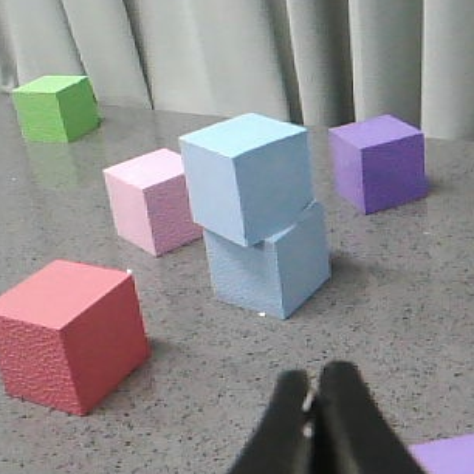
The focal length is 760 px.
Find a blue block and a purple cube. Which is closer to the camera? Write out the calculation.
Blue block: pixel (248, 175), depth ≈ 45.9 cm
Purple cube: pixel (380, 152), depth ≈ 61.6 cm
Depths: 45.9 < 61.6
Answer: blue block
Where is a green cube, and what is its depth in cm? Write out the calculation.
Pixel: (56, 106)
Edge pixels: (19, 118), (94, 99)
Size in the image = √((94 - 19)² + (118 - 99)²) = 77 px
Actual size ≈ 8.5 cm
Distance from the camera = focal length × actual size / size in the image = 760 × 8.5 / 77 = 83.9 cm
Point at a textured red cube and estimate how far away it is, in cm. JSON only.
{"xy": [65, 330], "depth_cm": 41.4}
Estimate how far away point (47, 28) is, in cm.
97.7
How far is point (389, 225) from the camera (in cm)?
61.3
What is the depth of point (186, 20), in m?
0.89
